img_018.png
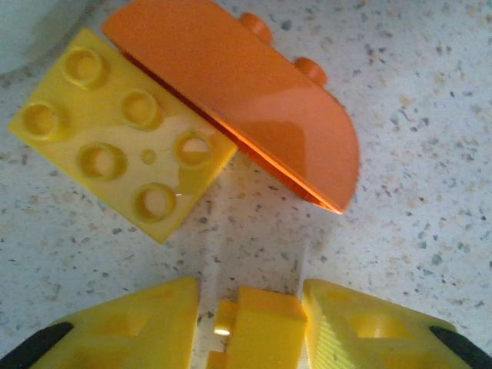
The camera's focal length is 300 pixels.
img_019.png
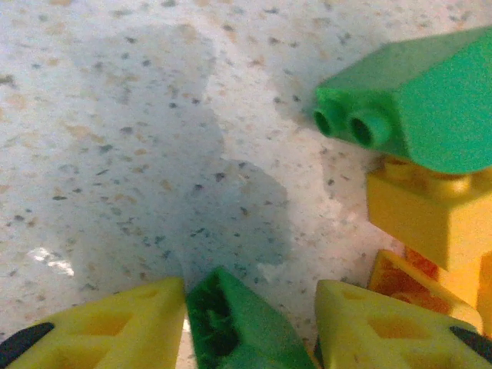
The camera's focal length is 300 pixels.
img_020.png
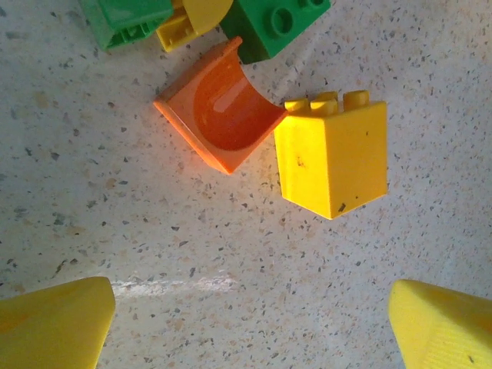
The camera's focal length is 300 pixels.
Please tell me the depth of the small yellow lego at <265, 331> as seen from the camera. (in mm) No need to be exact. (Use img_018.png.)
76 mm
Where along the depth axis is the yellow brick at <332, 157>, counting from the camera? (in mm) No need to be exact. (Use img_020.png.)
105 mm
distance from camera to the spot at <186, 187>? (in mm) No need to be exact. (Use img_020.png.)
115 mm
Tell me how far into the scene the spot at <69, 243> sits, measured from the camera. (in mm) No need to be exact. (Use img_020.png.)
100 mm
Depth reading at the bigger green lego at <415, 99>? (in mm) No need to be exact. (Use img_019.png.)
58 mm
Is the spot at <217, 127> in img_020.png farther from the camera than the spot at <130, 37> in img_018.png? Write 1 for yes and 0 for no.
1
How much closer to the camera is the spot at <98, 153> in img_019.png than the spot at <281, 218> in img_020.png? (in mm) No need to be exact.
68 mm
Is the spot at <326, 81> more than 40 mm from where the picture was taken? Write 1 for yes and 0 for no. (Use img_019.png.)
1
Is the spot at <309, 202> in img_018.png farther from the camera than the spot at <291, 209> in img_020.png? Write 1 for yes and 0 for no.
0
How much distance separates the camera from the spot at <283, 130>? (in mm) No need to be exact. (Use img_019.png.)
86 mm
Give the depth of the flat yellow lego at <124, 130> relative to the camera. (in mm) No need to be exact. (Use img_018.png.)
72 mm
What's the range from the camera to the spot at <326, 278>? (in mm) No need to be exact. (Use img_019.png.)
109 mm
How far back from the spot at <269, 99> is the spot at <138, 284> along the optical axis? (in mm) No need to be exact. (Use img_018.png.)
31 mm
